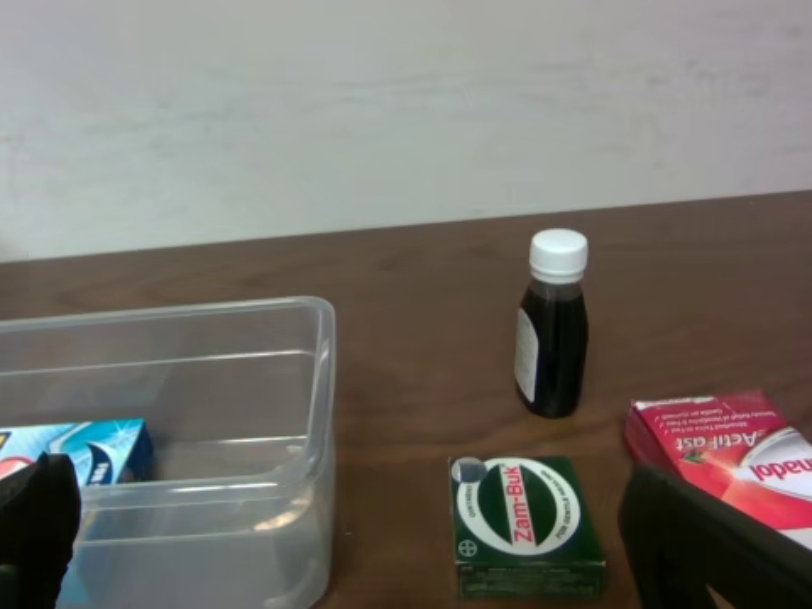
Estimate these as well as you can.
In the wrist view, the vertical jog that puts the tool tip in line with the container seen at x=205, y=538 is 3.7 inches down.
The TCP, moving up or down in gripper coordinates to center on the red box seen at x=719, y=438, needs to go 4.0 inches down.
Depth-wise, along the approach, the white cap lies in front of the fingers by 8.0 inches.
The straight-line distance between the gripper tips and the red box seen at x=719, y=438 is 10.0 inches.
